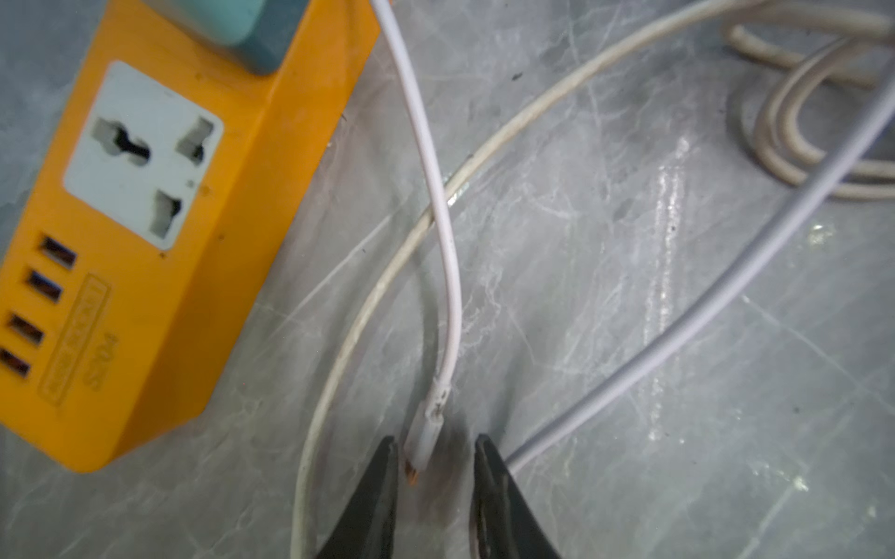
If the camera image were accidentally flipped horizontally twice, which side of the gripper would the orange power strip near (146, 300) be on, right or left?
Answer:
left
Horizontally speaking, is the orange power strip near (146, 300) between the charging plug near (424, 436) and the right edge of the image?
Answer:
no
